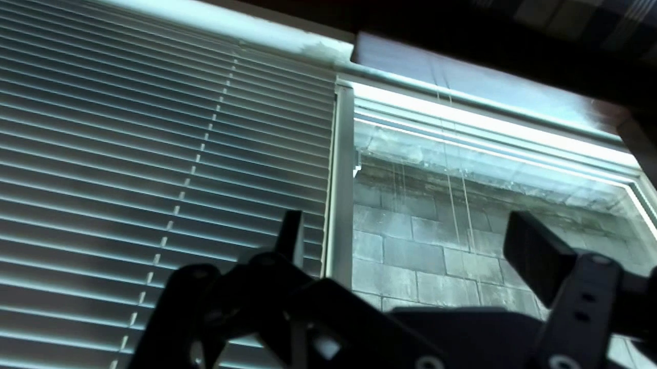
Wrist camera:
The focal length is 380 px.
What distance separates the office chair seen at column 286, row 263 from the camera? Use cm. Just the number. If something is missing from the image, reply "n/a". n/a
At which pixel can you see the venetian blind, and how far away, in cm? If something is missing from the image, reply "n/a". column 113, row 174, 44.5 centimeters
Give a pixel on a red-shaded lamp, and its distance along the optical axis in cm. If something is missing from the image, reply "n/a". n/a
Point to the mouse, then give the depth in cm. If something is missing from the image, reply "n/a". n/a
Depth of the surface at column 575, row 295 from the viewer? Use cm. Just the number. 9.1
